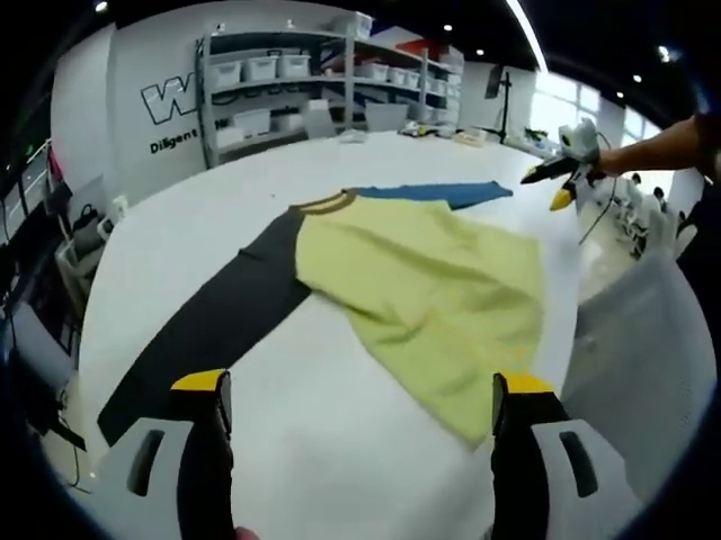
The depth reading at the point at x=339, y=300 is 24.9 cm.
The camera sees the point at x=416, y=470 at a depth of 12.2 cm.
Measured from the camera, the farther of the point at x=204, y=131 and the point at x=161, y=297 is the point at x=204, y=131.
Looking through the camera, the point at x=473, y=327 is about 22.1 cm away.
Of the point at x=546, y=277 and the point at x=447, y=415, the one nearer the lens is the point at x=447, y=415.
